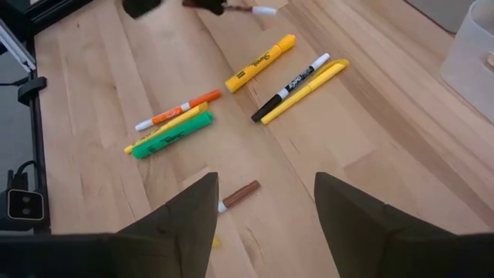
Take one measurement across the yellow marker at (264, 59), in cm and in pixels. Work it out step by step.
Physical span: about 12.0 cm
Edge pixels: (228, 87), (294, 36)
Span in pixels = sqrt((294 - 228)^2 + (87 - 36)^2) = 83 px
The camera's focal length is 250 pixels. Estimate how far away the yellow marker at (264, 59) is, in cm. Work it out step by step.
Distance = focal length * physical span / span in pixels = 250 * 12.0 / 83 = 36.1 cm
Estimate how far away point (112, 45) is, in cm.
46.9
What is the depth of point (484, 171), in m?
0.25
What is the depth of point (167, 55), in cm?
42.3
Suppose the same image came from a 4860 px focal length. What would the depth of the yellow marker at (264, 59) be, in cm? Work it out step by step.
Distance = focal length * physical span / span in pixels = 4860 * 12.0 / 83 = 702.7 cm
